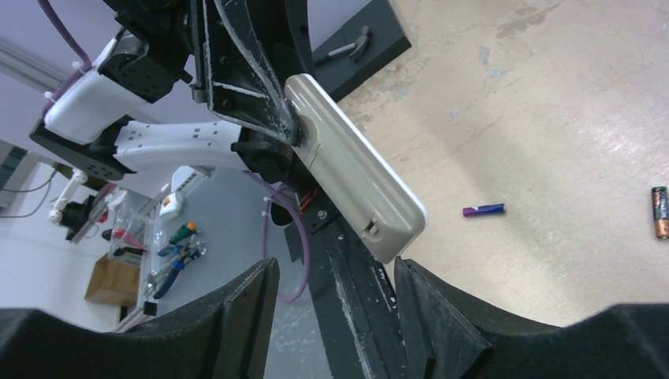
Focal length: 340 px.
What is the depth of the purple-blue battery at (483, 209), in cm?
34.0
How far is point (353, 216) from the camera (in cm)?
20.2
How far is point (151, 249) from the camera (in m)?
0.826
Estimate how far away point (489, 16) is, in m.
0.478
